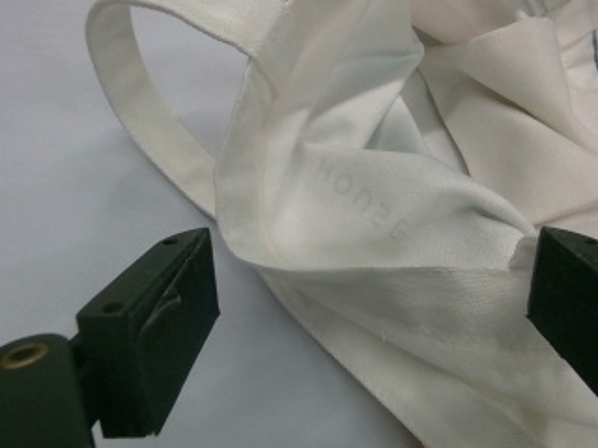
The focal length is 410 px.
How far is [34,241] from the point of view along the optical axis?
0.180 metres

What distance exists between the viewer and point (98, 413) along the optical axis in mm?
70

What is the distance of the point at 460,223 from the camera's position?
0.509 feet

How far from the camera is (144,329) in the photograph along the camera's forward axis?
0.069 m

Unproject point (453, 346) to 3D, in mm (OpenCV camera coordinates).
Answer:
(51, 40, 129)

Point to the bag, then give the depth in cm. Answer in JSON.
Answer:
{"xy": [385, 187], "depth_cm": 16.0}

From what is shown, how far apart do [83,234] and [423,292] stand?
146mm

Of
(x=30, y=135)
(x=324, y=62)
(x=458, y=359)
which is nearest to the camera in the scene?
(x=458, y=359)

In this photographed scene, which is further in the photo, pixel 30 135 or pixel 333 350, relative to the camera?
pixel 30 135

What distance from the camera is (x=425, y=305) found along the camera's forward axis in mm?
128

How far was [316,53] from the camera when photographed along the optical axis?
0.180 metres

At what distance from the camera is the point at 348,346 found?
15.8cm

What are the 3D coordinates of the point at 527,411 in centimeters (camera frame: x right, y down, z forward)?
(7.4, 6.1, 12.5)

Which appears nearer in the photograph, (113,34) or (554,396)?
(554,396)

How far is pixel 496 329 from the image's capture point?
0.122m

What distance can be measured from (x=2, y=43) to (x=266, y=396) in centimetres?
23.3

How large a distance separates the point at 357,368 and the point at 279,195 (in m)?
0.078

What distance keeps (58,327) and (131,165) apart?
8.1 cm
